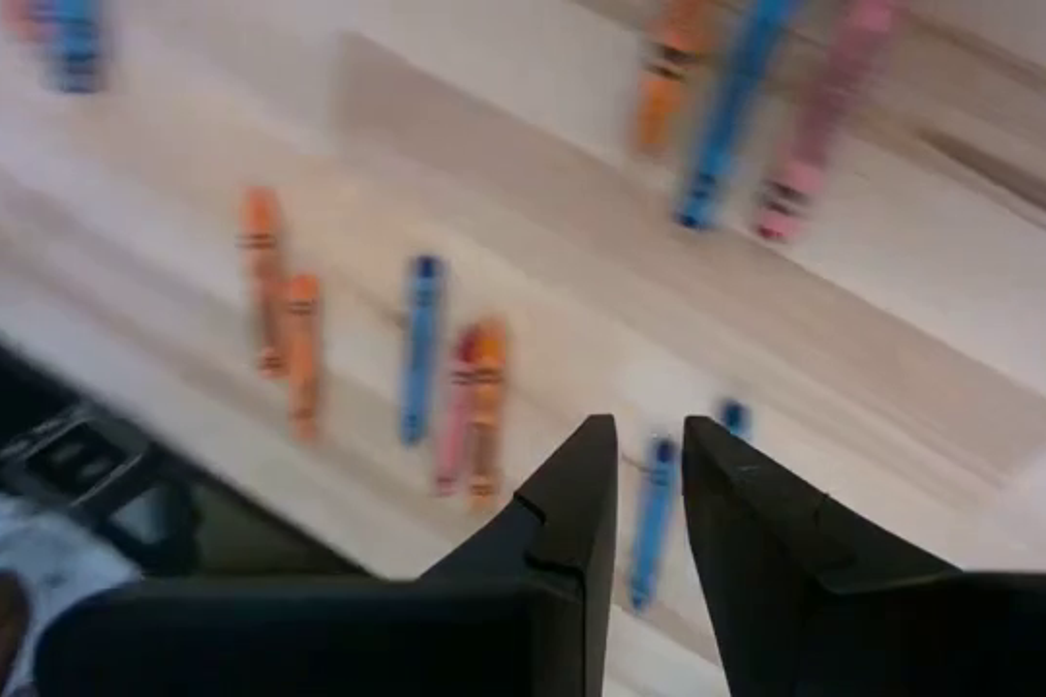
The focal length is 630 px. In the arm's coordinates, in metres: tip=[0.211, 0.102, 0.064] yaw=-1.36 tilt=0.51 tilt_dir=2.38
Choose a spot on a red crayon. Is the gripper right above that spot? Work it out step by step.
Red crayon: pixel (793, 184)
Going straight down, the gripper lands at: (760, 264)
Error right in the picture ≈ 0.005 m
Error up in the picture ≈ 0.022 m
Picture right, in the arm's axes = (cos(yaw), sin(yaw)) = (cos(-1.36), sin(-1.36)) = (0.209, -0.978)
Picture up, in the arm's axes = (-sin(yaw), cos(yaw)) = (0.978, 0.209)
Move = error right × picture right + error up × picture up = 0.005 × (0.209, -0.978) + 0.022 × (0.978, 0.209) = (0.023, 0.000) m
Goal = tip + move = (0.211, 0.102) + (0.023, 0.000) = (0.234, 0.102) m
Length of the move = √(0.023² + 0.000²) = 0.023 m
Lined up (within 0.02 m)? 0.023 ≥ 0.02, so no
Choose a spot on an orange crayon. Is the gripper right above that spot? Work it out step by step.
Orange crayon: pixel (303, 357)
Going straight down, the gripper lands at: (760, 264)
Error right in the picture ≈ -0.173 m
Error up in the picture ≈ -0.078 m
Picture right, in the arm's axes = (cos(yaw), sin(yaw)) = (cos(-1.36), sin(-1.36)) = (0.209, -0.978)
Picture up, in the arm's axes = (-sin(yaw), cos(yaw)) = (0.978, 0.209)
Move = error right × picture right + error up × picture up = -0.173 × (0.209, -0.978) + (-0.078) × (0.978, 0.209) = (-0.112, 0.153) m
Goal = tip + move = (0.211, 0.102) + (-0.112, 0.153) = (0.099, 0.255) m
Length of the move = √((-0.112)² + 0.153²) = 0.190 m
Lined up (within 0.02 m)? 0.190 ≥ 0.02, so no
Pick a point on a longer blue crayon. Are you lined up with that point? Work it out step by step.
Longer blue crayon: pixel (427, 268)
Going straight down, the gripper lands at: (760, 264)
Error right in the picture ≈ -0.104 m
Error up in the picture ≈ -0.024 m
Picture right, in the arm's axes = (cos(yaw), sin(yaw)) = (cos(-1.36), sin(-1.36)) = (0.209, -0.978)
Picture up, in the arm's axes = (-sin(yaw), cos(yaw)) = (0.978, 0.209)
Move = error right × picture right + error up × picture up = -0.104 × (0.209, -0.978) + (-0.024) × (0.978, 0.209) = (-0.045, 0.097) m
Goal = tip + move = (0.211, 0.102) + (-0.045, 0.097) = (0.166, 0.199) m
Length of the move = √((-0.045)² + 0.097²) = 0.107 m
Lined up (within 0.02 m)? 0.107 ≥ 0.02, so no
